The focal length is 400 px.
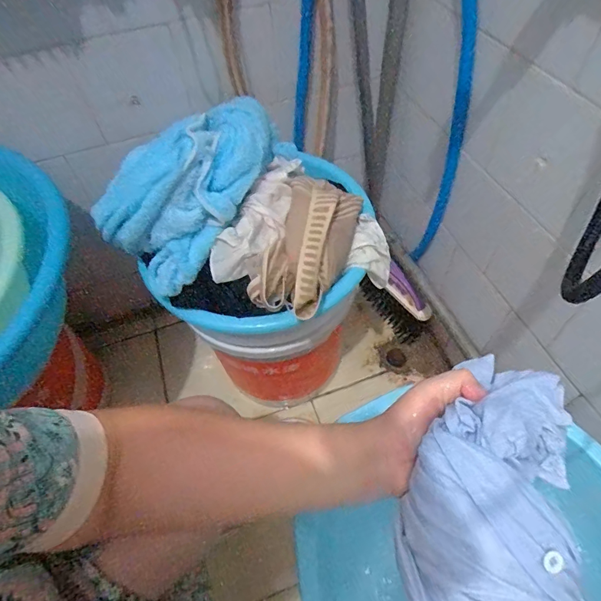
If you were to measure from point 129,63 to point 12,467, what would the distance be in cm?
66.1

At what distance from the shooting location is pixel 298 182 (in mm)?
524

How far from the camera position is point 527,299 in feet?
1.88

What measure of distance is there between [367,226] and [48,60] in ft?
1.60

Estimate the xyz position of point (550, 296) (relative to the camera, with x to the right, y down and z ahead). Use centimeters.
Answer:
(32.8, -0.5, 53.2)

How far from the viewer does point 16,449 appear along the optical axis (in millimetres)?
241

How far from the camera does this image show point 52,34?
49.0 cm

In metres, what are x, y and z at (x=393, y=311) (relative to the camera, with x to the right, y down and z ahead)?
(0.218, 0.027, 0.952)

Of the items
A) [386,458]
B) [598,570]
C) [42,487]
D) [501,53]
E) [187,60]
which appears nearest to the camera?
[42,487]

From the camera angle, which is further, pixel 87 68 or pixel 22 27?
pixel 87 68

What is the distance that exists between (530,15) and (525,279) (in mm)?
316

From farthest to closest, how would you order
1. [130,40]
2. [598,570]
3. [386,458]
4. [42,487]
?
[130,40], [598,570], [386,458], [42,487]

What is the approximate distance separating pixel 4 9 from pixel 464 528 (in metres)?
0.60

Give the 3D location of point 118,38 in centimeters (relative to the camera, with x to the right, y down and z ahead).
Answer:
(-26.2, -37.7, 58.3)

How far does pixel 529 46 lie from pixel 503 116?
82 mm

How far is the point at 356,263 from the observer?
541 millimetres

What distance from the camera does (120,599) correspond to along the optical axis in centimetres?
34.0

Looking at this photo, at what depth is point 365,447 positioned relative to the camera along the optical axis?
11.87 inches

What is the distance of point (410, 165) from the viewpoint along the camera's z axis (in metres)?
0.78

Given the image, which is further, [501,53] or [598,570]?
[501,53]

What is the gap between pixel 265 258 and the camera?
1.619ft

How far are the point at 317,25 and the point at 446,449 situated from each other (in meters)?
0.63
